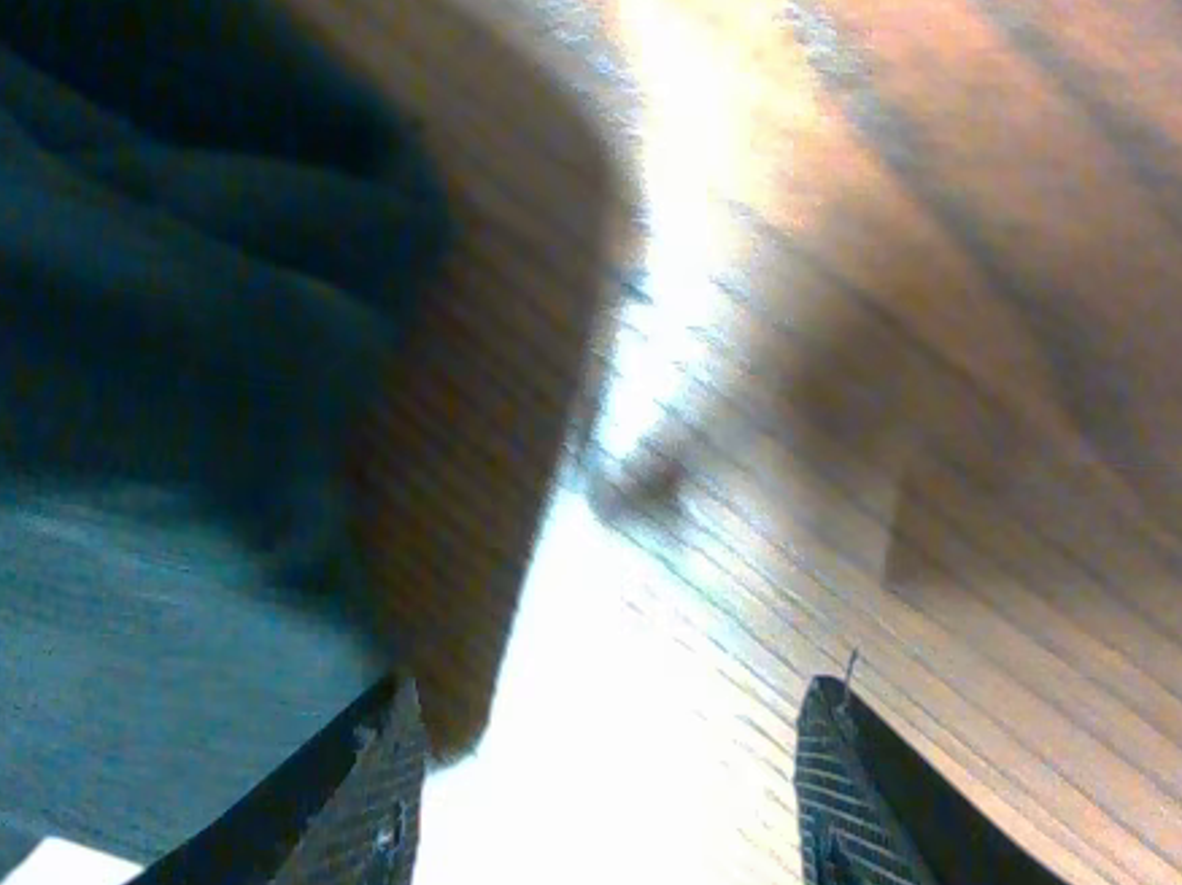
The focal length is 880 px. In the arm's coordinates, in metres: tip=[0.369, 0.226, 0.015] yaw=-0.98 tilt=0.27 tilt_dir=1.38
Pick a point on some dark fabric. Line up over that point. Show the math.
Dark fabric: at (101, 211)
Where the gripper would land: (647, 640)
Offset right in the image ≈ -0.060 m
Offset up in the image ≈ 0.056 m
Image right, in the arm's axes = (cos(yaw), sin(yaw)) = (cos(-0.98), sin(-0.98)) = (0.557, -0.830)
Image up, in the arm's axes = (-sin(yaw), cos(yaw)) = (0.830, 0.557)
Move = offset right * image right + offset up * image up = -0.060 * (0.557, -0.830) + 0.056 * (0.830, 0.557) = (0.013, 0.081) m
Goal = tip + move = (0.369, 0.226) + (0.013, 0.081) = (0.382, 0.307) m
Length of the move = sqrt(0.013^2 + 0.081^2) = 0.082 m
Lined up before moving (within 0.02 m)? 0.082 >= 0.02, so no
